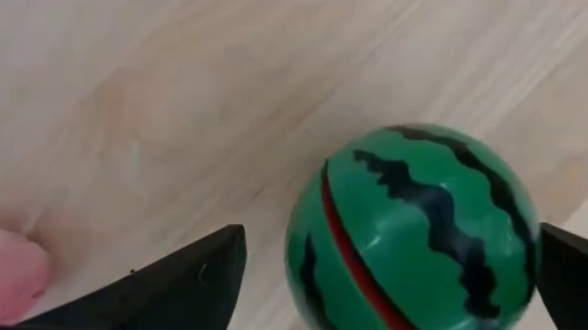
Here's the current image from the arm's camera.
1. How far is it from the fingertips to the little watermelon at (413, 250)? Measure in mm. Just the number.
30
